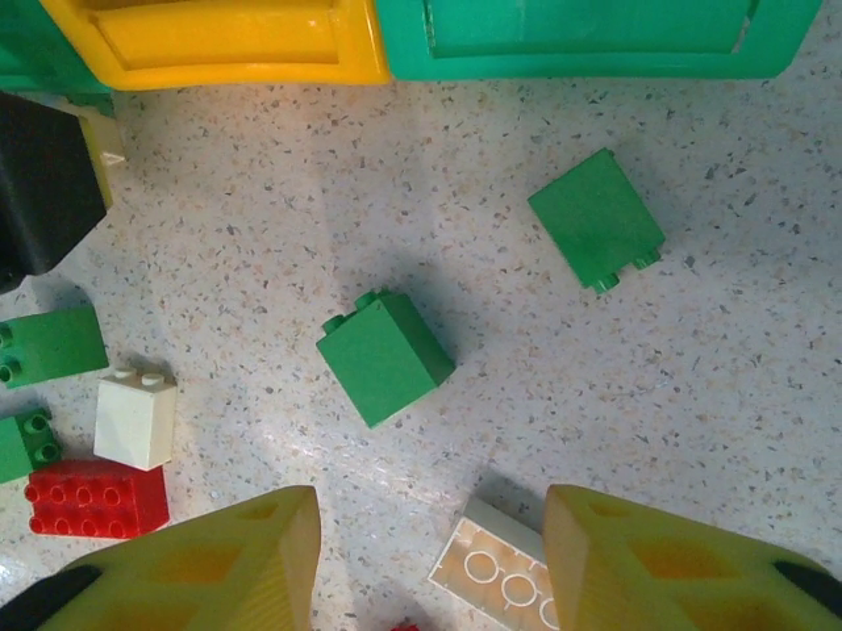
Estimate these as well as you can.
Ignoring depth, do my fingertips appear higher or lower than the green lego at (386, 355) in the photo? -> Lower.
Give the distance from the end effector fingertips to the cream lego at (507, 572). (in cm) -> 12.1 cm.
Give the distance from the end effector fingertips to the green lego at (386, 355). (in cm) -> 9.5 cm.
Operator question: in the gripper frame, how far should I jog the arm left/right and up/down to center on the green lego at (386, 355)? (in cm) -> Left by 1.5 cm, down by 2.1 cm.
